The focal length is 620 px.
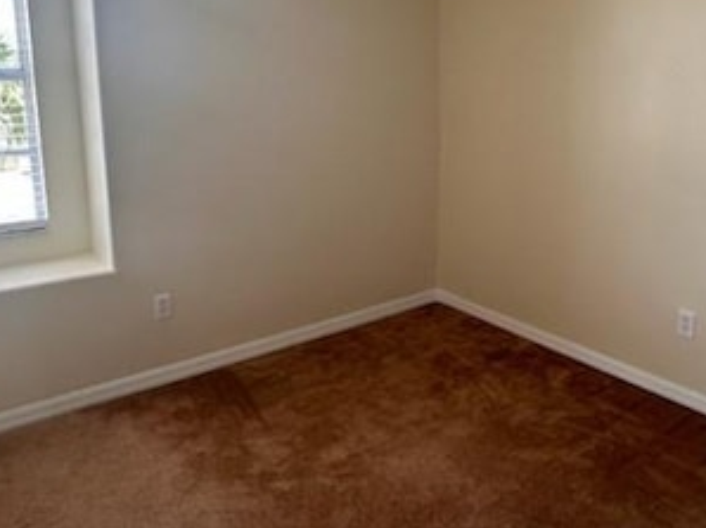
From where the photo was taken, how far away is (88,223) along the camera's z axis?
2.97 m

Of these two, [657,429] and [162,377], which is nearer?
[657,429]

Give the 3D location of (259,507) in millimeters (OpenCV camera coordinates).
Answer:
(-282, 773, 2173)

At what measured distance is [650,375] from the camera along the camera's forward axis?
8.97 feet

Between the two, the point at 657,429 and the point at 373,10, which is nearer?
the point at 657,429

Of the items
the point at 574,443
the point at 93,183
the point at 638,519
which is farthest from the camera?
the point at 93,183

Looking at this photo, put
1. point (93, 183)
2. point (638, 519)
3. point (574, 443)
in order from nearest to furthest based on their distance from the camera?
point (638, 519) → point (574, 443) → point (93, 183)

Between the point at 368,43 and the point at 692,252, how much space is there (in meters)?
1.90

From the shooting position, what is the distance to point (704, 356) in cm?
251

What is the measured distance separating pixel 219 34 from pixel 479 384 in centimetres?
198

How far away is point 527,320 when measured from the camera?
3.31 m

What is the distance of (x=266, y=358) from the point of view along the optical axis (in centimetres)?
322

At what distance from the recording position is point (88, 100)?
106 inches

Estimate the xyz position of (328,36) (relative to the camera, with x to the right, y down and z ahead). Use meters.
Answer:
(-0.11, -1.17, 3.05)

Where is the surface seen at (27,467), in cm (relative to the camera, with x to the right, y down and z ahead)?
(-113, 70, 245)

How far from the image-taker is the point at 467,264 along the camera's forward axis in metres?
3.62

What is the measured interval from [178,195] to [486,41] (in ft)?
5.76

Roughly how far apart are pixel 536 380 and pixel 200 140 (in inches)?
74.5

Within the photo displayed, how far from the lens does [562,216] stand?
298cm

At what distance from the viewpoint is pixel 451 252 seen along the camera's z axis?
3.73 metres

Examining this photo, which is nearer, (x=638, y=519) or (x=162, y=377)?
(x=638, y=519)

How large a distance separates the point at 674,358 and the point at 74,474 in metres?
2.40

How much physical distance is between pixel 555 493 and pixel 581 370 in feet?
3.14
